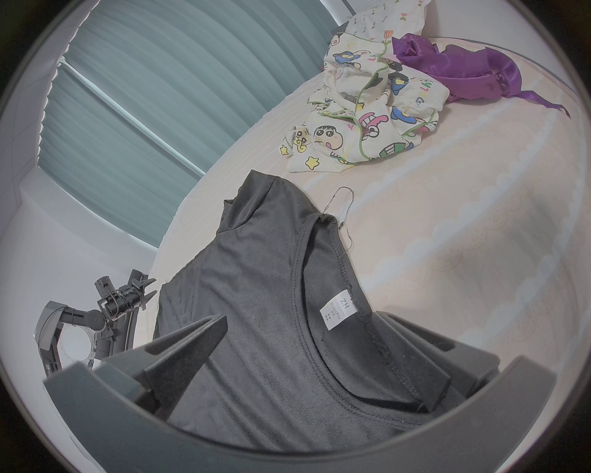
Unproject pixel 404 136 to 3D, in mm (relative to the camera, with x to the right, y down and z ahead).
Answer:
(121, -112, 138)

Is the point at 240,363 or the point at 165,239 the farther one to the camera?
the point at 165,239

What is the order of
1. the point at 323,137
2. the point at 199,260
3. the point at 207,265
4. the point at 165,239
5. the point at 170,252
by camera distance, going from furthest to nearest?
1. the point at 165,239
2. the point at 170,252
3. the point at 199,260
4. the point at 207,265
5. the point at 323,137

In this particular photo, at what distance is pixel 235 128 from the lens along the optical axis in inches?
45.89

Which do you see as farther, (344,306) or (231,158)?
(231,158)

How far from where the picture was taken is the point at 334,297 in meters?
0.12

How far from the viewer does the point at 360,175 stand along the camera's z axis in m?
0.17

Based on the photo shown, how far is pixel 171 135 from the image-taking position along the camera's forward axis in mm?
1045

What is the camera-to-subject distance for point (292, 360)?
119mm

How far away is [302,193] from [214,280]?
0.20 metres

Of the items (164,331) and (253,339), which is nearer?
(253,339)

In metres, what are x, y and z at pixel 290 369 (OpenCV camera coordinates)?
(-0.004, 0.115, 0.115)

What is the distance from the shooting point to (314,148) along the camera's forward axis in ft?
0.70

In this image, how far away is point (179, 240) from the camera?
1.907 feet

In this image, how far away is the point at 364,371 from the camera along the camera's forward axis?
0.281 ft

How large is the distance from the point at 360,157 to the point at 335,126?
0.06 metres

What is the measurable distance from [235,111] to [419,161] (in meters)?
1.47

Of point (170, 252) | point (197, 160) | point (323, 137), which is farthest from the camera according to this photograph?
point (197, 160)

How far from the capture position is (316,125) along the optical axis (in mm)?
204

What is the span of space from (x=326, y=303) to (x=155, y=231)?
2559mm

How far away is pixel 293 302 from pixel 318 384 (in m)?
0.07

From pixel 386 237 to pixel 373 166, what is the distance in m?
0.09

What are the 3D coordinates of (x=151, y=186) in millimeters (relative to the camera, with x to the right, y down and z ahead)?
(-1558, -552, 1325)
